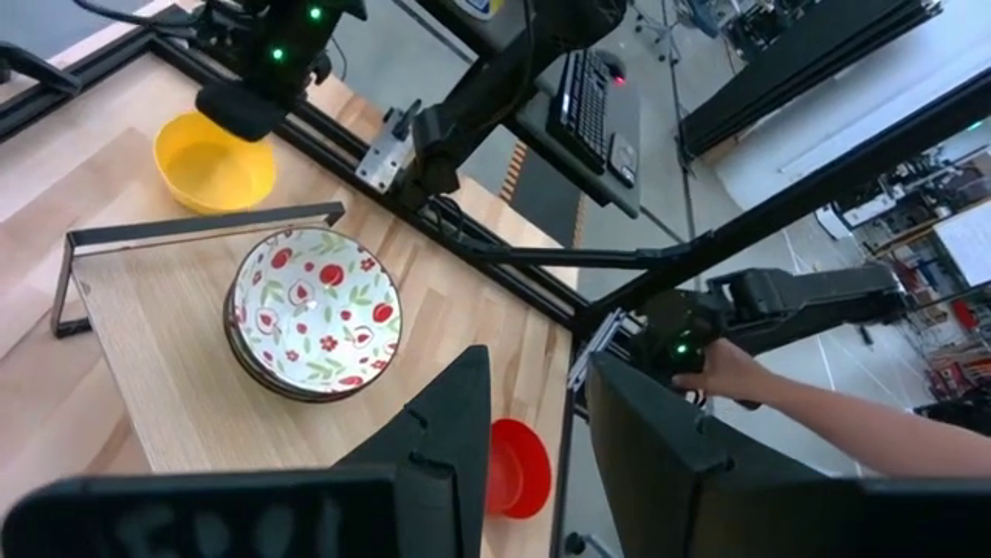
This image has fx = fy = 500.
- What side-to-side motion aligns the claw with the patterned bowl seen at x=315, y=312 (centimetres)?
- 15 cm left, roughly.
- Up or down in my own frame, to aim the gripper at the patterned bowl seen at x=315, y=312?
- It's down in the gripper's frame.
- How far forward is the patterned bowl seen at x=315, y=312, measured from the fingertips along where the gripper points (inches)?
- 10 in more.
